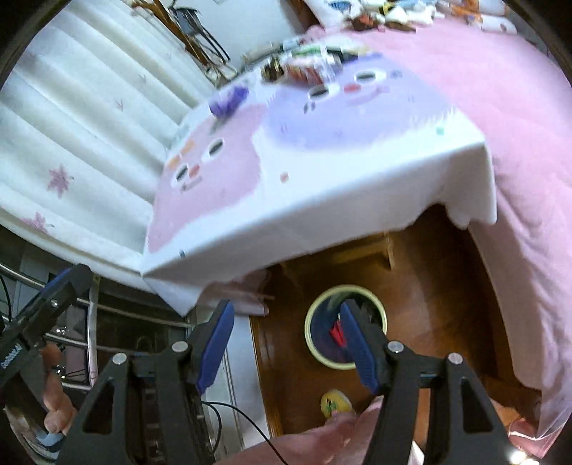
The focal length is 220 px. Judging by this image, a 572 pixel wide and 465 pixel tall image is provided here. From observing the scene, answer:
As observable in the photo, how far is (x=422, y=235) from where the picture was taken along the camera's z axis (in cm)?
76.1

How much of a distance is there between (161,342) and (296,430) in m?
0.67

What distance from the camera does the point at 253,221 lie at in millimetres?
294

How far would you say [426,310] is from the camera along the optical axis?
665mm

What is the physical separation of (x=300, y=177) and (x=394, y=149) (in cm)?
13.0

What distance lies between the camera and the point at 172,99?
61.5cm

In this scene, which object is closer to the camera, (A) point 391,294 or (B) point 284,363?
(A) point 391,294

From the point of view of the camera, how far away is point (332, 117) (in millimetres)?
299

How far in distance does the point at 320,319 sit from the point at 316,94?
63.0cm

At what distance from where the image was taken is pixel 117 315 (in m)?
0.47

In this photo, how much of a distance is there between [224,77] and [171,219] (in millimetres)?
1101

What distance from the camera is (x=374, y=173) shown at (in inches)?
9.27

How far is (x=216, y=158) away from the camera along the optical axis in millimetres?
406

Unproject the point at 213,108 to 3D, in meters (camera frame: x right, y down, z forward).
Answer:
(-0.166, -0.313, 0.409)

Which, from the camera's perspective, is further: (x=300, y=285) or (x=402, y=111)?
(x=300, y=285)

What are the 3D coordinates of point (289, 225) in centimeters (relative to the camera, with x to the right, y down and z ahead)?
(0.4, -2.9, 30.0)

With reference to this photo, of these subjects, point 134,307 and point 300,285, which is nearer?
point 134,307
